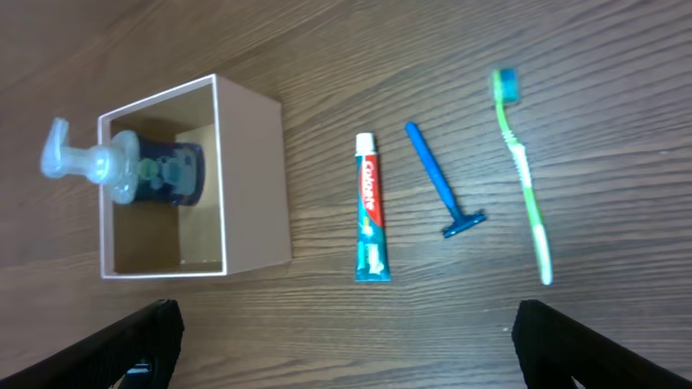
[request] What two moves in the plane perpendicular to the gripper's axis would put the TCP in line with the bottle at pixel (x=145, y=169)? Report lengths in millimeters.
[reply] 220 millimeters to the left, 65 millimeters down
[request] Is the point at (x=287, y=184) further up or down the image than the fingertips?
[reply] up
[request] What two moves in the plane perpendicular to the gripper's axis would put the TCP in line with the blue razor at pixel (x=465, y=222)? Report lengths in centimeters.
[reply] 10.7 centimeters to the right, 8.1 centimeters down
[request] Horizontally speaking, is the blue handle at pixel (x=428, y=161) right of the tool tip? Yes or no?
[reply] yes
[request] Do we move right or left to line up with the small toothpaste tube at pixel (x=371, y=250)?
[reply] right
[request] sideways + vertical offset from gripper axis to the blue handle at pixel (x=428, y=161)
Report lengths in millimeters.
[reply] 78 millimeters to the right, 37 millimeters down
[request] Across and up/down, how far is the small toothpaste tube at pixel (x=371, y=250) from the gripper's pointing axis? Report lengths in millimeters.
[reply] 26 millimeters to the right, 121 millimeters down
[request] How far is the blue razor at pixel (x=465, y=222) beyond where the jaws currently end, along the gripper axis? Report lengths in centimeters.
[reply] 20.1 centimeters
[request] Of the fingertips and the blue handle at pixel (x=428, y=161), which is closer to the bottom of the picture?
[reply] the fingertips
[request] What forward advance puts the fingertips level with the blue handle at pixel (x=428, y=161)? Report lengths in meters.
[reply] 0.237 meters
